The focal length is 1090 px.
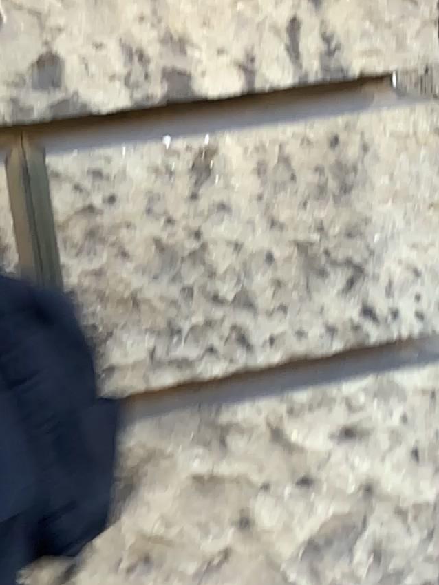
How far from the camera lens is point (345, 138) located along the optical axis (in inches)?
76.0

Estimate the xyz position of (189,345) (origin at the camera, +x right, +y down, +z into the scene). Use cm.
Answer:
(-5, 9, 199)

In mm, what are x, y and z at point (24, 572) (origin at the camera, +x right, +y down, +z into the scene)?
(-253, 363, 1536)

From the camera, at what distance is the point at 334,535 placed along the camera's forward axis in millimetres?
2170

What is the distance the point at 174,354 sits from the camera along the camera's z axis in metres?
1.99

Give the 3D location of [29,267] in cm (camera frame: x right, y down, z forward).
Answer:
(-23, -3, 136)

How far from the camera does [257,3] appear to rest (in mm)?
1824

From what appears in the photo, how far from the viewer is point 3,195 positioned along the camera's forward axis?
1.37m

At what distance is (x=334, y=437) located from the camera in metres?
2.10

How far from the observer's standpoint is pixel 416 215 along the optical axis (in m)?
2.00

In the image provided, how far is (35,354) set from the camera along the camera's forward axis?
4.07 feet

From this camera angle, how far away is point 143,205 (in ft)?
6.23
